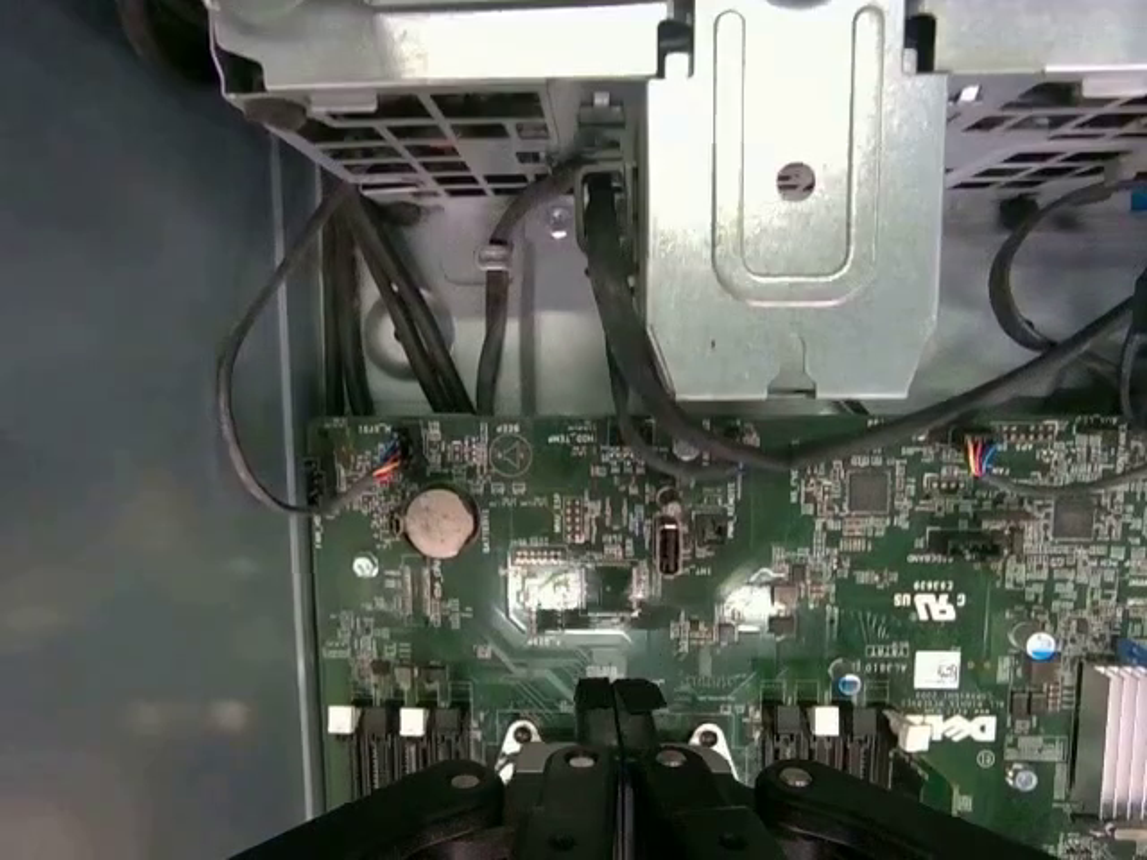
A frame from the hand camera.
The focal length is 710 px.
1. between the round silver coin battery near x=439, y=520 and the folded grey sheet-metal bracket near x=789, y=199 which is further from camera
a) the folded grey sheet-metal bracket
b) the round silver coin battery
b)
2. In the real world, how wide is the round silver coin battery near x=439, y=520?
2.1 cm
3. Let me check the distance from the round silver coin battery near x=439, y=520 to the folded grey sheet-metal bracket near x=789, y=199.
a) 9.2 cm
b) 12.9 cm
b)
